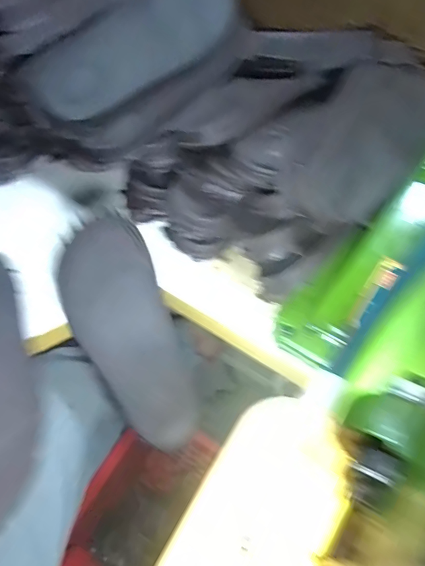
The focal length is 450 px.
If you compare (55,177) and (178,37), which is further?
(55,177)

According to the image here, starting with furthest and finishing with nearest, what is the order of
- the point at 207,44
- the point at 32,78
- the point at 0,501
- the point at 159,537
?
the point at 159,537, the point at 207,44, the point at 32,78, the point at 0,501

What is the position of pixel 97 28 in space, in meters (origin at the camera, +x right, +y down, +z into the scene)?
(-0.125, -0.277, 0.473)

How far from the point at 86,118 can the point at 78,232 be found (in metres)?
0.130

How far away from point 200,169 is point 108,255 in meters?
0.129

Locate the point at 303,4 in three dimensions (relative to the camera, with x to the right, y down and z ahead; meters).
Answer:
(0.111, -0.344, 0.540)

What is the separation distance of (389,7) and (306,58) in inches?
5.71

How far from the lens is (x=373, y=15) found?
1.777 feet

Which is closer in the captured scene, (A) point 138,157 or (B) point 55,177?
(A) point 138,157

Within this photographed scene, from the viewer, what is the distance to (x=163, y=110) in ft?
1.549

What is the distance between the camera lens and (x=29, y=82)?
44.8 centimetres

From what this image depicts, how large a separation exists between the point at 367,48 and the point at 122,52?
271 millimetres

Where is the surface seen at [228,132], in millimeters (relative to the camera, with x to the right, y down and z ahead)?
(16, -147, 432)

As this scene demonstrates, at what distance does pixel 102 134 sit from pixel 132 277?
153 millimetres

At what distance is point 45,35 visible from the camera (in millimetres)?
453

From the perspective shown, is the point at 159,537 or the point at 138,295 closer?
the point at 138,295

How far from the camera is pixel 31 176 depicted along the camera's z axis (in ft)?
1.766

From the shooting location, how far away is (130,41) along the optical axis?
0.481m

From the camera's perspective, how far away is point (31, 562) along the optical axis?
18.73 inches

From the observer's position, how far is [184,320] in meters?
0.494

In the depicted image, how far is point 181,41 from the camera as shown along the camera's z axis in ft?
1.622

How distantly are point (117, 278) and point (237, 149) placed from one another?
0.177 m

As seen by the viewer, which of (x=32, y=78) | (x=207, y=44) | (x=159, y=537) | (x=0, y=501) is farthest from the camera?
(x=159, y=537)
